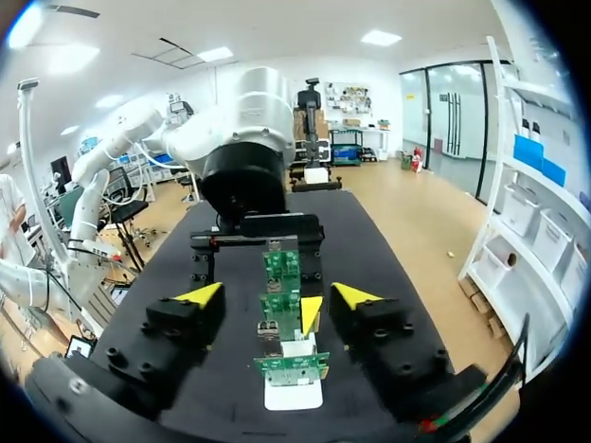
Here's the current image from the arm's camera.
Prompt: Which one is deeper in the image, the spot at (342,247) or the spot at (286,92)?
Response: the spot at (342,247)

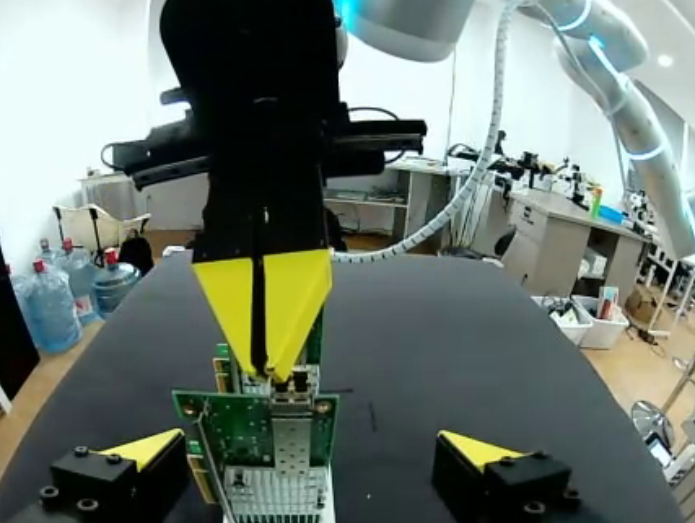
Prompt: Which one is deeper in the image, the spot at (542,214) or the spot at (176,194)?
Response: the spot at (176,194)

